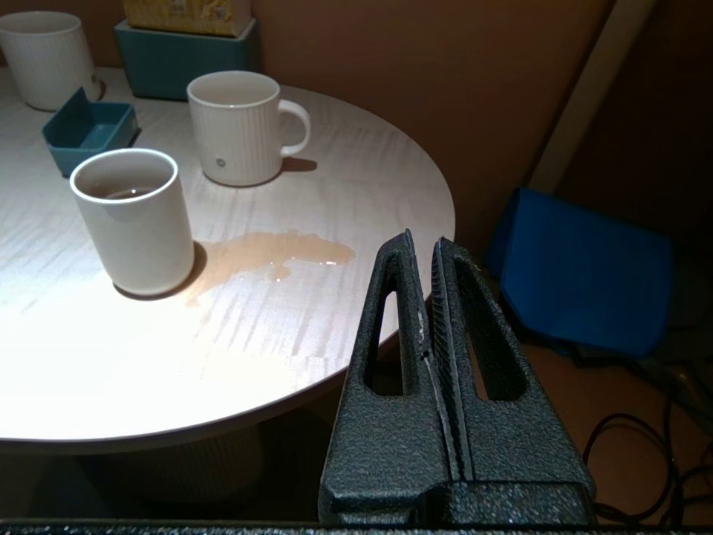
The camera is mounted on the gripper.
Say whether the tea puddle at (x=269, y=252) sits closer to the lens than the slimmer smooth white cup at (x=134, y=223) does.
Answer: no
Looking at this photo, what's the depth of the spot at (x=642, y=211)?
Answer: 0.842 meters
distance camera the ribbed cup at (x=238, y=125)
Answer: 0.486 meters
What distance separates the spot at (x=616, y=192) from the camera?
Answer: 0.827 meters
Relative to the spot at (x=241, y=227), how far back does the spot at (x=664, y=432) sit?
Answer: 0.162 meters
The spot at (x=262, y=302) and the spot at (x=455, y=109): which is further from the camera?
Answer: the spot at (x=455, y=109)
